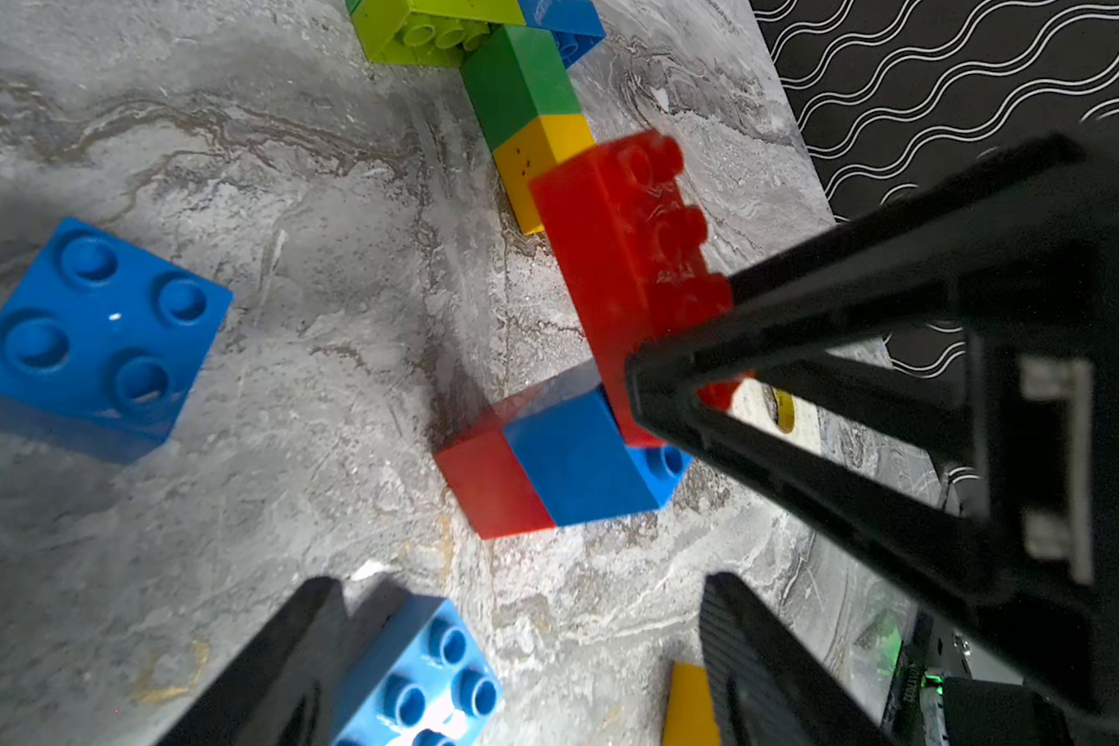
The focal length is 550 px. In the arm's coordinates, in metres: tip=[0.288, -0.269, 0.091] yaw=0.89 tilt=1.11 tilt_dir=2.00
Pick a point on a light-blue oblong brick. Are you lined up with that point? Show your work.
Light-blue oblong brick: pixel (410, 702)
Where the gripper would land if lowered vertically: (329, 604)
Error right in the image ≈ 0.016 m
Error up in the image ≈ -0.020 m
Image right, in the arm's axes = (cos(yaw), sin(yaw)) = (cos(0.89), sin(0.89)) = (0.629, 0.777)
Image up, in the arm's axes = (-sin(yaw), cos(yaw)) = (-0.777, 0.629)
Move = error right × image right + error up × image up = 0.016 × (0.629, 0.777) + (-0.020) × (-0.777, 0.629) = (0.026, 0.000) m
Target = tip + move = (0.288, -0.269) + (0.026, 0.000) = (0.314, -0.269) m
Length of the move = √(0.026² + 0.000²) = 0.026 m
Lined up (within 0.02 m)? 0.026 ≥ 0.02, so no
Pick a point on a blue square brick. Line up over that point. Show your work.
Blue square brick: pixel (93, 333)
Where the gripper would land if lowered vertically: (329, 604)
Error right in the image ≈ -0.069 m
Error up in the image ≈ 0.042 m
Image right, in the arm's axes = (cos(yaw), sin(yaw)) = (cos(0.89), sin(0.89)) = (0.629, 0.777)
Image up, in the arm's axes = (-sin(yaw), cos(yaw)) = (-0.777, 0.629)
Move = error right × image right + error up × image up = -0.069 × (0.629, 0.777) + 0.042 × (-0.777, 0.629) = (-0.076, -0.027) m
Target = tip + move = (0.288, -0.269) + (-0.076, -0.027) = (0.212, -0.296) m
Length of the move = √((-0.076)² + (-0.027)²) = 0.081 m
Already lined up (within 0.02 m)? 0.081 ≥ 0.02, so no
